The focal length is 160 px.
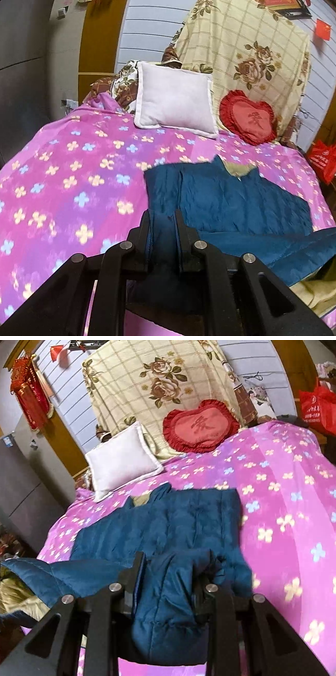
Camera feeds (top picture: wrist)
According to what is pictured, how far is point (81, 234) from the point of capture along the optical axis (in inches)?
10.39

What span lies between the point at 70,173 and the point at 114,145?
0.602ft

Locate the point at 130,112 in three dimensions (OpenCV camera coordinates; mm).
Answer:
(-192, -289, 775)

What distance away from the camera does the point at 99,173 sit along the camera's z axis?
0.40 m

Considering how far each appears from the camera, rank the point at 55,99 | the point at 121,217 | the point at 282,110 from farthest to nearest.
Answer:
the point at 55,99, the point at 282,110, the point at 121,217

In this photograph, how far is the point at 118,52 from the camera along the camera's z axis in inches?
34.52

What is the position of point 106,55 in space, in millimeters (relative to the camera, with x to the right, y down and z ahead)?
(-439, -821, 878)

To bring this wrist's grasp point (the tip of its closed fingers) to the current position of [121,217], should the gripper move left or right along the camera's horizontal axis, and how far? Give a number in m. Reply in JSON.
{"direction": "left", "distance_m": 0.096}

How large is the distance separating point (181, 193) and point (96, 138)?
358 millimetres

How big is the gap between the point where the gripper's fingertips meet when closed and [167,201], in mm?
191

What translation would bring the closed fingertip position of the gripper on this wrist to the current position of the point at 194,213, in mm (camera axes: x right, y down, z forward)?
(57, 51, 174)

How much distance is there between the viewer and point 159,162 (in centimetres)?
48.6

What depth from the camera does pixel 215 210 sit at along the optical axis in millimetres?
313

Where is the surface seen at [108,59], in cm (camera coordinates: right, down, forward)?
(-42.0, -79.0, 89.7)

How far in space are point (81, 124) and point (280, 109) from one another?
3.833 feet

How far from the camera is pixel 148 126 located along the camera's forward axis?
65.1cm

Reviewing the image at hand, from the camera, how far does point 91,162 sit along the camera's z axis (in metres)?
0.43

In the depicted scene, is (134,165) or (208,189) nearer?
(208,189)

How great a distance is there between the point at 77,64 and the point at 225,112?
3.875ft

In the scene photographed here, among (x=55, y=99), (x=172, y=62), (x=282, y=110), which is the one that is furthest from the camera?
(x=55, y=99)

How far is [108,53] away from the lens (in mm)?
866

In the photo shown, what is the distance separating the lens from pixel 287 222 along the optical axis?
31.3cm

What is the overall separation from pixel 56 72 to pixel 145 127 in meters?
1.19

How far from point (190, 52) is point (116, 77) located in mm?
454

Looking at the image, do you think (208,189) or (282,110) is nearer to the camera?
(208,189)

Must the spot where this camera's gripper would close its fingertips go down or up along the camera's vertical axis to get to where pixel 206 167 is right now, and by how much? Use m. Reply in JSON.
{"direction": "up", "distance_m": 0.041}

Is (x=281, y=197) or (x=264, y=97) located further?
(x=264, y=97)
